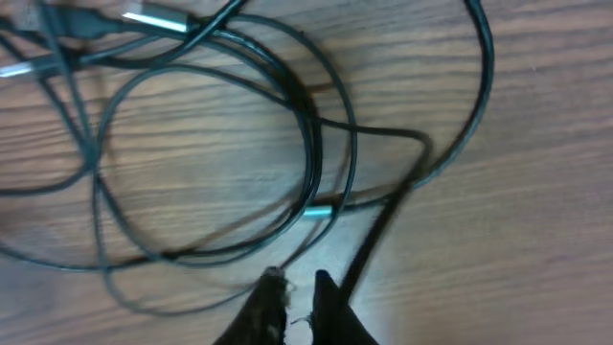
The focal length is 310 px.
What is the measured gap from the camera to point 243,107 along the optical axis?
17.7 cm

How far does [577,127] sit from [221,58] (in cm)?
20.5

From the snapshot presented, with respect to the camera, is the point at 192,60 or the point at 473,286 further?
the point at 473,286

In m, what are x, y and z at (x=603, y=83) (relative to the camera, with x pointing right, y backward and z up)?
(0.163, -0.167, 0.047)

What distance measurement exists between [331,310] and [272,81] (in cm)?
13.1

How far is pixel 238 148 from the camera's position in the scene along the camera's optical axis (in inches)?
7.40

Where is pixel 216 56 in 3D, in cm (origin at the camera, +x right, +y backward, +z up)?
(-4.6, -16.5, 6.1)

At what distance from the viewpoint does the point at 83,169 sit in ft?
0.644

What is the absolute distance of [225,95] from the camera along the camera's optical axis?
174 millimetres

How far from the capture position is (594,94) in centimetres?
17.0

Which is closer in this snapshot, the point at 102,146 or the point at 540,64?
the point at 540,64

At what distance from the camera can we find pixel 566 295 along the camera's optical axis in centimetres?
23.6

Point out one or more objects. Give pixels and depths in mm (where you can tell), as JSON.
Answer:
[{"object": "silver-tipped plug", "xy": [152, 19], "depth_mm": 153}, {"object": "blurred dark strand", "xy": [384, 220]}]

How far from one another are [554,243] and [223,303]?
0.810ft

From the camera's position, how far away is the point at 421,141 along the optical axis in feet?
0.603

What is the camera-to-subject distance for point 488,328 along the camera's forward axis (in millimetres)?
253

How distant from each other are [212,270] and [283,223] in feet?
0.238

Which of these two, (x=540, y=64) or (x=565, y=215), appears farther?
(x=565, y=215)
